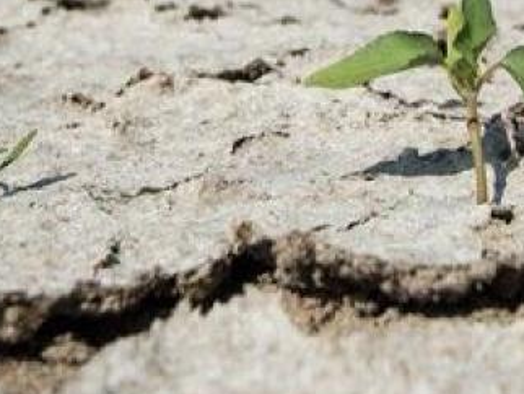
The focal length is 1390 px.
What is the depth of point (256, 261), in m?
0.39
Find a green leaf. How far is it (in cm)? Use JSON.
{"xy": [378, 61], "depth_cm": 39.1}
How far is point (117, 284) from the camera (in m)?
0.37
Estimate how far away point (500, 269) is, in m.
0.38
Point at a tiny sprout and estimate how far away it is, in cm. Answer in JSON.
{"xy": [474, 74], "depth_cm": 41.2}
